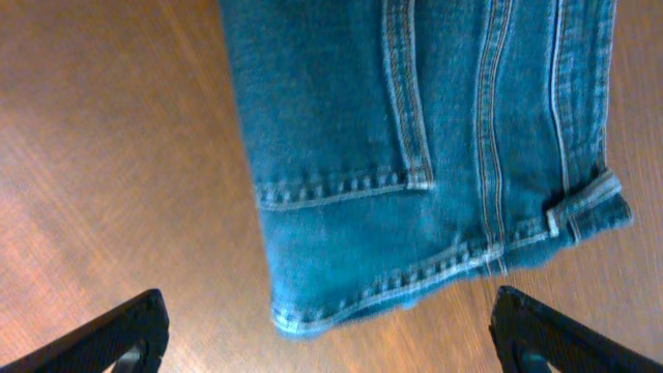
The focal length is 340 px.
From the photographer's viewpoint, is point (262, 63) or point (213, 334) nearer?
point (262, 63)

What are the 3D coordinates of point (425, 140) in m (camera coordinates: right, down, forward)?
(0.045, -0.023, 0.162)

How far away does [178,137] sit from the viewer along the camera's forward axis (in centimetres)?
17.8

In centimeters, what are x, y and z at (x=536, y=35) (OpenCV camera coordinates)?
(9.9, -7.4, 16.2)

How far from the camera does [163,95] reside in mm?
173

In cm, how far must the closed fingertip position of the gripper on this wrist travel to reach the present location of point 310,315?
6.5

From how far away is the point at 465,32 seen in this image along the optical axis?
0.15 meters

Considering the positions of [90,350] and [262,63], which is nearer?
[90,350]

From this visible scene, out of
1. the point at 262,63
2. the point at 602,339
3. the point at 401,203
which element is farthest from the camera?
the point at 401,203

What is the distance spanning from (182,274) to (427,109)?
0.16 m

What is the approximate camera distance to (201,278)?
0.631 ft

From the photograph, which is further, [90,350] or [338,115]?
[338,115]

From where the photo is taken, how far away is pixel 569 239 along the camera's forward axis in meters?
0.19

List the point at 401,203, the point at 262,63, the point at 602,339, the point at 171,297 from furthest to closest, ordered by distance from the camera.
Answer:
the point at 171,297 → the point at 401,203 → the point at 262,63 → the point at 602,339

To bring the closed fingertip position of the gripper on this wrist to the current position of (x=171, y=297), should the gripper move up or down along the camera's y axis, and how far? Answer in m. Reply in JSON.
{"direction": "down", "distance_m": 0.029}

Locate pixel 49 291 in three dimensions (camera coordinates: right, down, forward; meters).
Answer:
(-0.146, 0.054, 0.171)

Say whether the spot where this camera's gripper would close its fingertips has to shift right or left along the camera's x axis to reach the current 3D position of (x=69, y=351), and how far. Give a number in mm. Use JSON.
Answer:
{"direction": "left", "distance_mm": 48}

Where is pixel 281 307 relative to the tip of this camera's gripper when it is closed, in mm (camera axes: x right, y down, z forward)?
(-23, 22, 62)

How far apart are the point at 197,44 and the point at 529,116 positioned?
17.6cm

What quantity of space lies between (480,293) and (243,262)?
0.17 m

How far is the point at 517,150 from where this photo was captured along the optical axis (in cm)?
17.3

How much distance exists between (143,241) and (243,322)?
7.5cm

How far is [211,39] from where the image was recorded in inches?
6.90

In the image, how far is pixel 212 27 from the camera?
0.17 meters

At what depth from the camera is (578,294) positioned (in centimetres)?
28.2

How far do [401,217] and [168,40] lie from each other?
147mm

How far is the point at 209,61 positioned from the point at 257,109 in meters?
0.06
